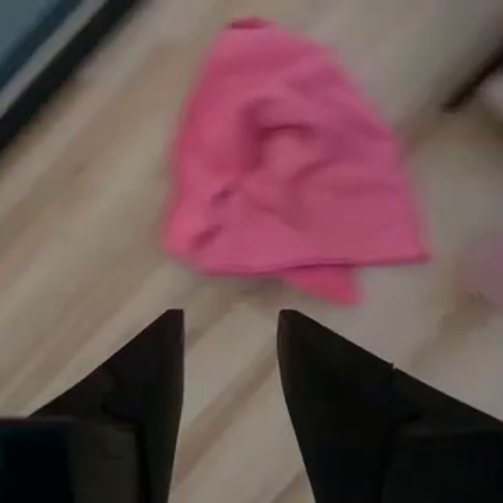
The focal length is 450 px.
Tell me if the pink cloth is wider than 0.3 m. Answer yes or no.
Answer:
no
Estimate how far from the lens the pink cloth is. I need it in m. Roughly is fine.
Answer:
about 0.36 m
